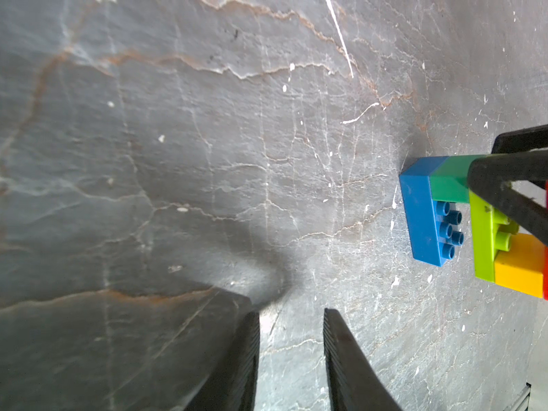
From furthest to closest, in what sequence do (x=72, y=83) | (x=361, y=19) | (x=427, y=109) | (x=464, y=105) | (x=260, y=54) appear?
(x=464, y=105), (x=427, y=109), (x=361, y=19), (x=260, y=54), (x=72, y=83)

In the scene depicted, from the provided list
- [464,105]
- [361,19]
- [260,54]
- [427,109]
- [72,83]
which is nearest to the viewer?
[72,83]

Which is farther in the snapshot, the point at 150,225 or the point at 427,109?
the point at 427,109

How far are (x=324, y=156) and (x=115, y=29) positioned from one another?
3.39 inches

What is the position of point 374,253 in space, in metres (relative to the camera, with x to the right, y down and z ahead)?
(0.063, 0.028, 0.139)

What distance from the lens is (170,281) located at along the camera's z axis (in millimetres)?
82

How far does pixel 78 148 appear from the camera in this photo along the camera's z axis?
0.217 feet

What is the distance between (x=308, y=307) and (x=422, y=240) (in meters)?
0.096

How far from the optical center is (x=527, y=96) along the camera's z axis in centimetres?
30.0

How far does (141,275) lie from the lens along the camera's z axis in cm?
7.7

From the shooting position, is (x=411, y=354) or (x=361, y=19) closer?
(x=361, y=19)

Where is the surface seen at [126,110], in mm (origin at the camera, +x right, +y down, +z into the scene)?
(-43, -26, 70)

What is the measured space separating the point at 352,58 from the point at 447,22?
0.397 ft

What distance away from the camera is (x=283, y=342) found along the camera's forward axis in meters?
0.109

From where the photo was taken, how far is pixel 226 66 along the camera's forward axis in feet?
0.272

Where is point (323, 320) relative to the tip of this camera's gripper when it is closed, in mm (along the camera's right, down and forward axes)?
(19, 10, 25)

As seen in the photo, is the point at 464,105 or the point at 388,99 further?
the point at 464,105

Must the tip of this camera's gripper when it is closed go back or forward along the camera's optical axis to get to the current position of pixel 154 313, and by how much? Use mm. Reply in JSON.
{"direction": "back", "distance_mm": 17}

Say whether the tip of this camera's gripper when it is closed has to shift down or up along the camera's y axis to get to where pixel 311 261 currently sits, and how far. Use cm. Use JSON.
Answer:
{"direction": "up", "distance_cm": 2.1}

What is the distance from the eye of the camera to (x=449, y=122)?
17.8 centimetres

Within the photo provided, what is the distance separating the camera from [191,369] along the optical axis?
0.290 feet

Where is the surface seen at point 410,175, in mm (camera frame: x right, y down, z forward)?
(87, -18, 140)

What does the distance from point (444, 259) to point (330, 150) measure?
11.4 centimetres

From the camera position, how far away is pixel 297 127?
101 millimetres

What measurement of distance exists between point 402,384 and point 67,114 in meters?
0.242

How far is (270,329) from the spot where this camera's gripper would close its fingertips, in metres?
0.013

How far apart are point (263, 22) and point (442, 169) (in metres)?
0.125
